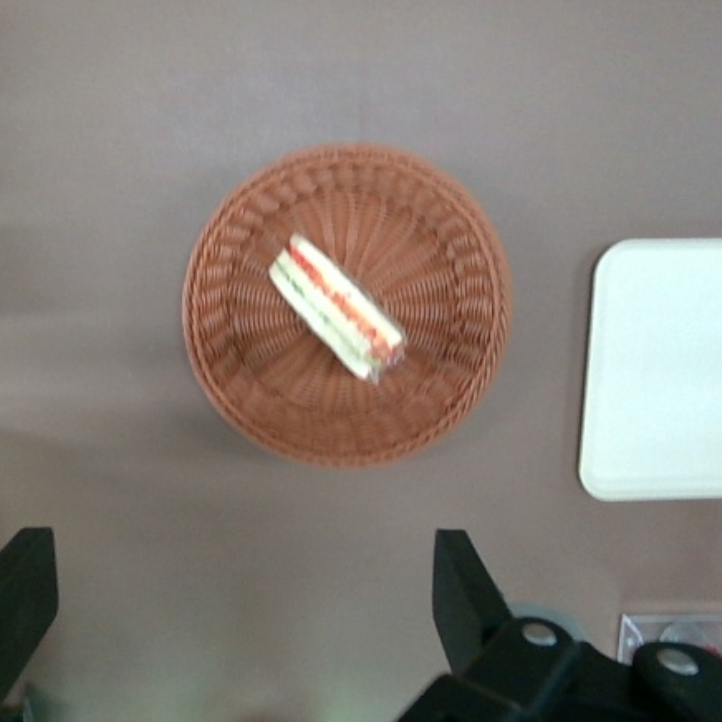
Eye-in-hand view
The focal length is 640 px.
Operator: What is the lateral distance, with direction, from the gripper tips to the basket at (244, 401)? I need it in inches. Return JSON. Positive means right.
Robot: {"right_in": -1.4}
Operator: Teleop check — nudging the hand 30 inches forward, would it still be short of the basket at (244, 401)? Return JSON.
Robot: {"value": false}
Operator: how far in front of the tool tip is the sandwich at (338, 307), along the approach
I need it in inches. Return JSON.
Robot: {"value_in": 14.8}
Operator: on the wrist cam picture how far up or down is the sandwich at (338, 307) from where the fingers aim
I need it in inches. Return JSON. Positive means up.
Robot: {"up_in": 0.5}
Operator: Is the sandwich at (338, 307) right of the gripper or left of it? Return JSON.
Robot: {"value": "right"}
